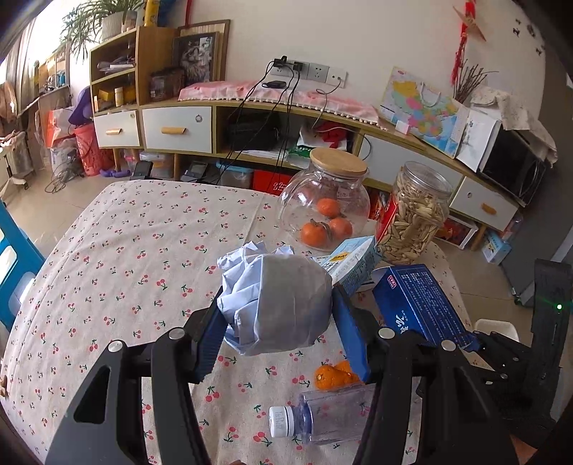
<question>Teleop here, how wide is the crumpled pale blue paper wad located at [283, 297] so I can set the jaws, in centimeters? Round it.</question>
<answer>6</answer>
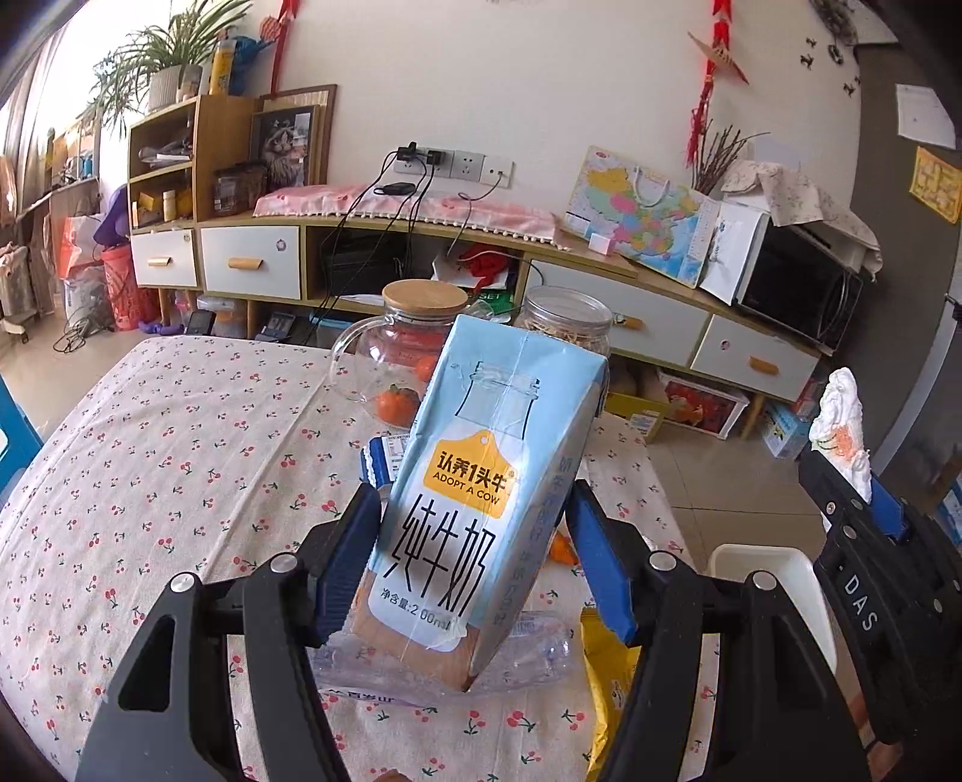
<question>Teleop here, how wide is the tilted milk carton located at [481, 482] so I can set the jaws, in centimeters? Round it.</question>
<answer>5</answer>
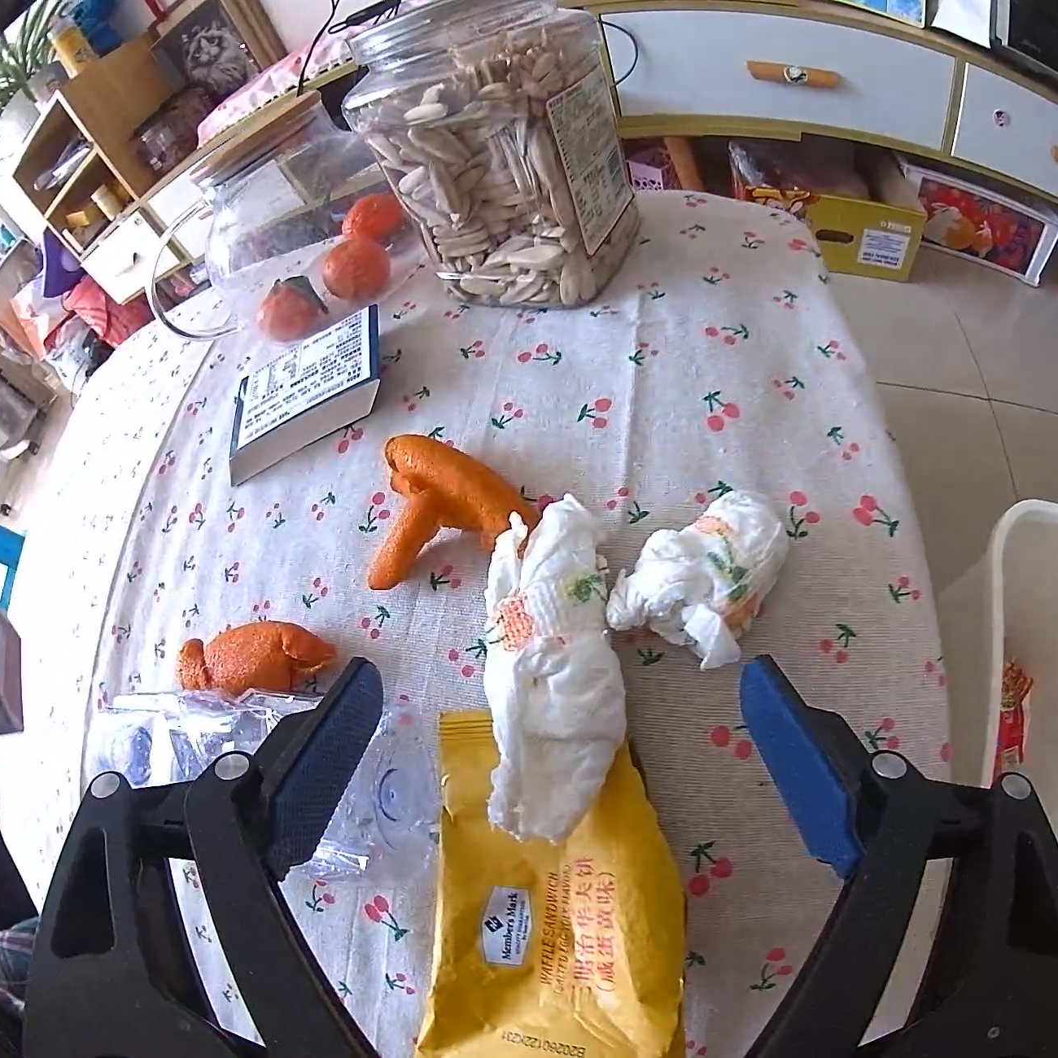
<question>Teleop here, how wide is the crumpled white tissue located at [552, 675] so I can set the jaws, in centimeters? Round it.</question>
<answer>4</answer>
